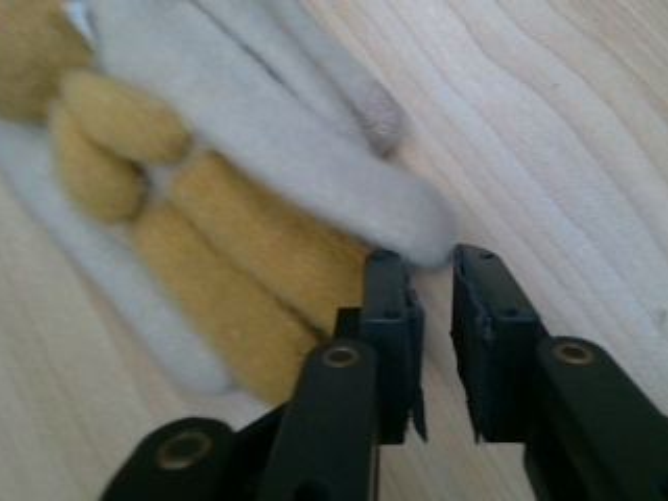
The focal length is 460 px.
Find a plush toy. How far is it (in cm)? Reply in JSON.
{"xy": [203, 180], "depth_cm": 11.5}
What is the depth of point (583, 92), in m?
0.14
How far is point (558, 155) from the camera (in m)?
0.14
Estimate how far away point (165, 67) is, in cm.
11.2
